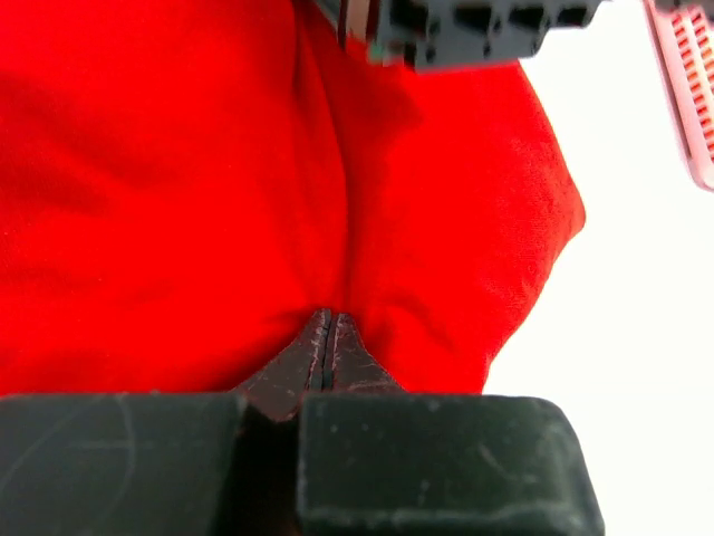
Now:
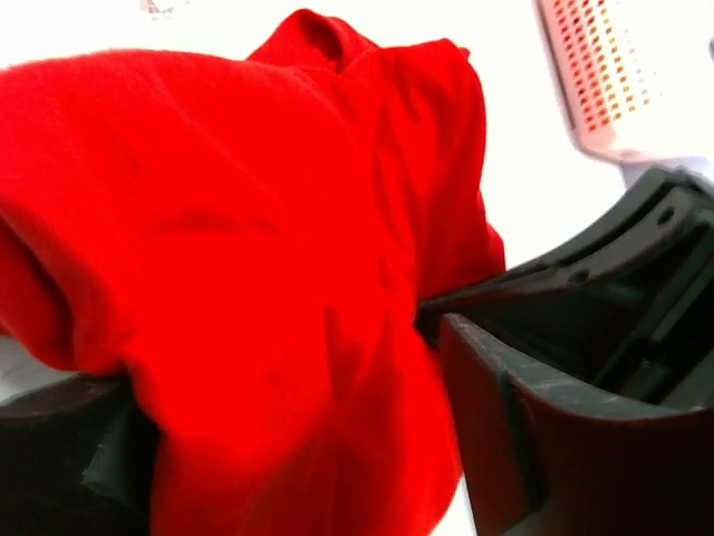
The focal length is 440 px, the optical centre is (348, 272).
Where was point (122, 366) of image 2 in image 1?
on the gripper
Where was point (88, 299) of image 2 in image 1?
out of view
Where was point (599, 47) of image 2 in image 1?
out of view
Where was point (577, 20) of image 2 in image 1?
out of view
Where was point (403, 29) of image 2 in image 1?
hidden
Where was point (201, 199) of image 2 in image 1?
out of view
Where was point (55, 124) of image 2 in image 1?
out of view
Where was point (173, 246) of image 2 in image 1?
out of view
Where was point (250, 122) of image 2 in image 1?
out of view
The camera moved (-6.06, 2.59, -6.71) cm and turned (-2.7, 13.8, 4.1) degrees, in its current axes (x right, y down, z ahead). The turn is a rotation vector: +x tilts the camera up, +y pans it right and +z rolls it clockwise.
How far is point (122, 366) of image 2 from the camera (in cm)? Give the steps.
In image 1: it moves with the camera, so can't triangulate
Depth by eye ≈ 9.0 cm
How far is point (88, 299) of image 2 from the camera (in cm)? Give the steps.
In image 1: out of view, so can't triangulate
Depth by eye ≈ 8.6 cm
